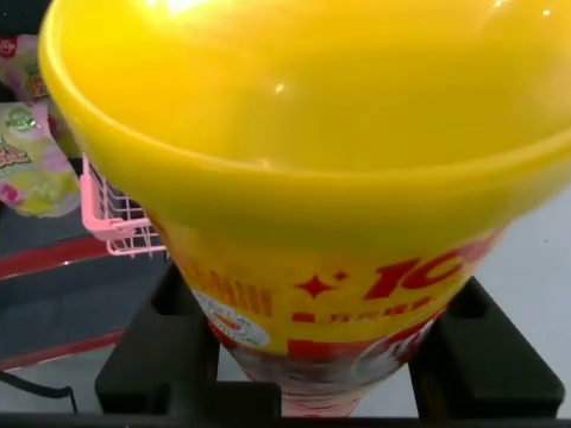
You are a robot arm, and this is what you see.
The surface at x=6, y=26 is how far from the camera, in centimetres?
58.6 cm
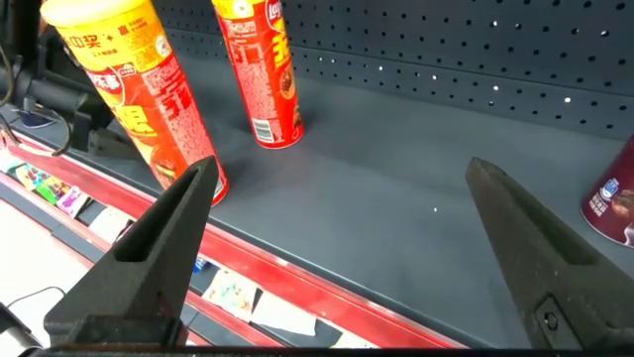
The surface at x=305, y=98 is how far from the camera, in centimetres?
47.8 cm
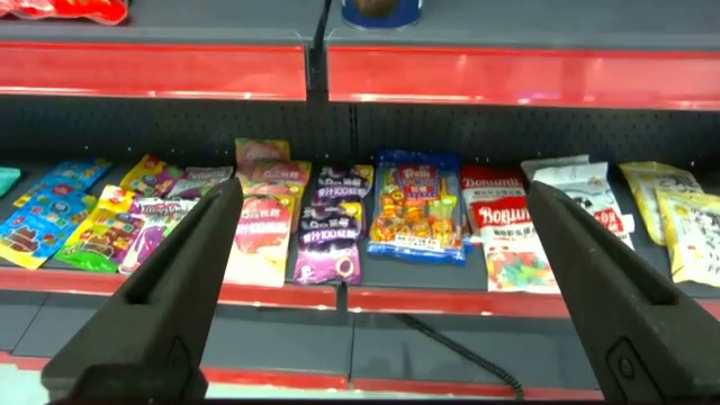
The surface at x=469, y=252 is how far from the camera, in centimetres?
61.7 cm
